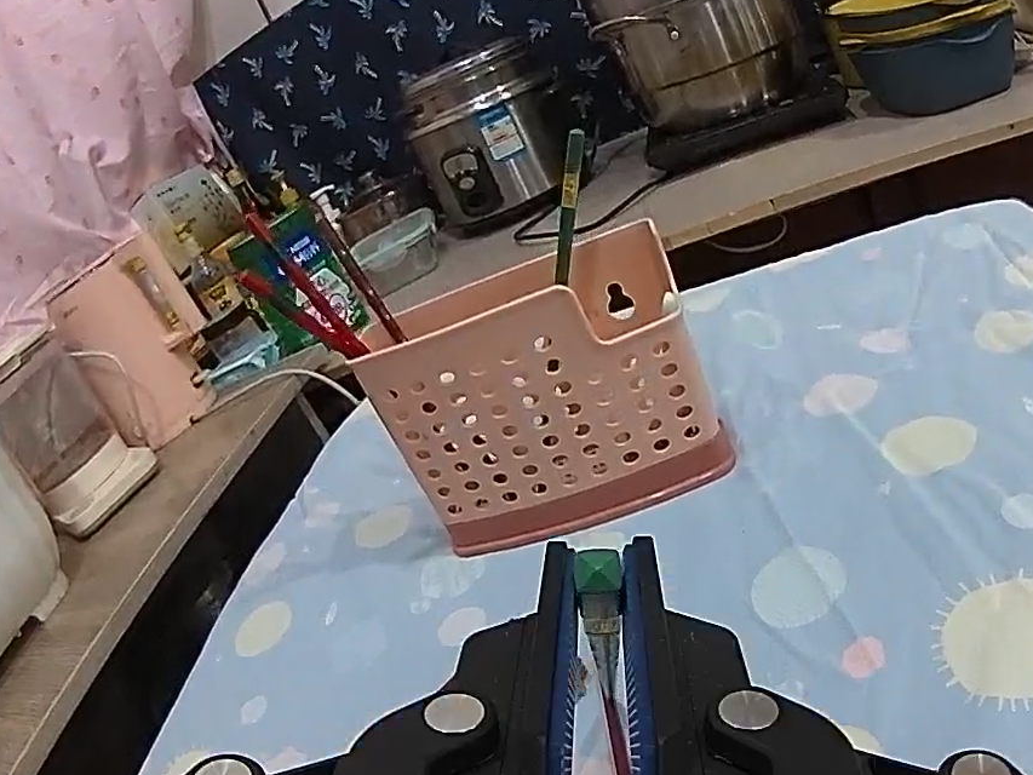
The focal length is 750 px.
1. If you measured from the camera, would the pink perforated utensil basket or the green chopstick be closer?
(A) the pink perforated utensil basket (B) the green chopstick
(B) the green chopstick
